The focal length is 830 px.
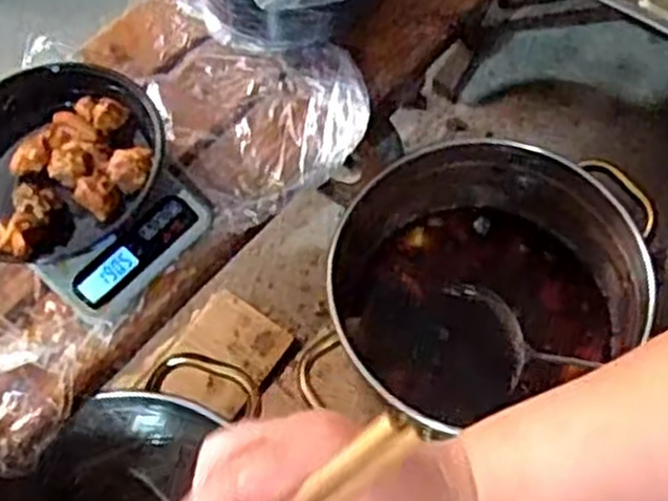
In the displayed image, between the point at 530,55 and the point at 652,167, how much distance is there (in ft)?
0.882

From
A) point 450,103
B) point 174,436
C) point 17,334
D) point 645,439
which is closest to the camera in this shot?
point 645,439

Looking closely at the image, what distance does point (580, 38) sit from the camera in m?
1.349

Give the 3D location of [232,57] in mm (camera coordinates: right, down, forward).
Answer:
(-106, -203, 872)

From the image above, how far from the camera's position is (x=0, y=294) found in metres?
0.770

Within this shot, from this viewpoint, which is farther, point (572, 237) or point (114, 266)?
point (572, 237)

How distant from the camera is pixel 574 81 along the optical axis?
4.372 feet

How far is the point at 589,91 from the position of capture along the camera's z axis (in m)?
1.320

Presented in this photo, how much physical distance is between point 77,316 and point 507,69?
2.823 feet

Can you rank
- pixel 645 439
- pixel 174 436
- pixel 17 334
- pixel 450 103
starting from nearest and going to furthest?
pixel 645 439
pixel 17 334
pixel 174 436
pixel 450 103

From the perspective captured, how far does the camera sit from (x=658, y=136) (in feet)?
4.195

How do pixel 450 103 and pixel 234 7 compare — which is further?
pixel 450 103

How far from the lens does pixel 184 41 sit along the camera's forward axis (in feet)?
2.930

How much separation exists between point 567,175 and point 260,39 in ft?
1.177

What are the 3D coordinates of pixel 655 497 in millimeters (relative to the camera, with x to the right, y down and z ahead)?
(133, 102, 343)

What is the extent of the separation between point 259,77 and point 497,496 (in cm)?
60.8

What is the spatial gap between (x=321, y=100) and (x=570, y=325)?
1.219 feet

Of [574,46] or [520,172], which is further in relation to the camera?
[574,46]

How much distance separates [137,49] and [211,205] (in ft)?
0.715

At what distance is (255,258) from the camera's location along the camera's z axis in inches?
48.21

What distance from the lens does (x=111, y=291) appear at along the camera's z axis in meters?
0.760

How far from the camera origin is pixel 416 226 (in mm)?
1010

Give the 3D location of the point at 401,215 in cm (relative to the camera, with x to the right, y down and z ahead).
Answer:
(8.3, -4.3, 101.3)
